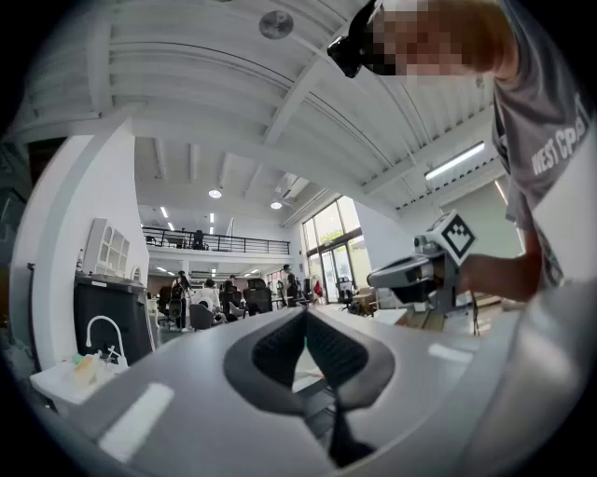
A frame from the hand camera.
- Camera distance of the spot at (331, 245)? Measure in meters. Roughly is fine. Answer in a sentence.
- The spot at (331, 245) appears at a camera distance of 6.3m.
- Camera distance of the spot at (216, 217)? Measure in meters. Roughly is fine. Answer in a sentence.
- The spot at (216, 217) appears at a camera distance of 7.7m.
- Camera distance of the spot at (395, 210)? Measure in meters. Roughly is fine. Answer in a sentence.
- The spot at (395, 210) appears at a camera distance of 3.6m.
